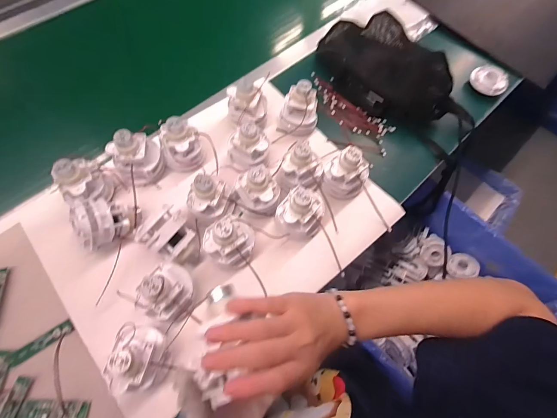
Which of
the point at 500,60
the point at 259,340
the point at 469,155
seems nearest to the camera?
the point at 259,340

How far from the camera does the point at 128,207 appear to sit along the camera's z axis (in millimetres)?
425

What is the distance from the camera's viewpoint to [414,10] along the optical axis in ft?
2.20

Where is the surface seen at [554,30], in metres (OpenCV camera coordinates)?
(0.621, -0.401, 0.668)

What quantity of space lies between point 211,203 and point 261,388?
0.859 ft

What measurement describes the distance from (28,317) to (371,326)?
473 mm

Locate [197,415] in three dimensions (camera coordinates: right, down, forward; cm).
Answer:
(-6.3, 16.0, 23.1)

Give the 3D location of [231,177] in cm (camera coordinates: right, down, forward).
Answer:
(-7.9, -5.3, 50.4)

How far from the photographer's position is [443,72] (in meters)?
0.51

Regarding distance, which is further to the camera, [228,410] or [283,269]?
[283,269]

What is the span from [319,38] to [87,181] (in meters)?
0.51

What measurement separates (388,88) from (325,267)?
1.150 feet

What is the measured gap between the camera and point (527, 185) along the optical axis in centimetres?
152.4

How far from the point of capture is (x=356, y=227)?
477 mm

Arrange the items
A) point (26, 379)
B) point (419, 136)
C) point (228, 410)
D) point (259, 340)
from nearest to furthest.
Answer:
1. point (259, 340)
2. point (228, 410)
3. point (26, 379)
4. point (419, 136)

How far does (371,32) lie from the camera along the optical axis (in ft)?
1.73

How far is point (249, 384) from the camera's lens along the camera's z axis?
210 mm

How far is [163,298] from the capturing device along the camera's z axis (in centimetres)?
35.8

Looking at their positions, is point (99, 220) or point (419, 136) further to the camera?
point (419, 136)

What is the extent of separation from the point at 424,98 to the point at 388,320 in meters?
0.42

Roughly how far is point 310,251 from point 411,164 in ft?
0.87

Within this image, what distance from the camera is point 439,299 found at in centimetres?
28.6
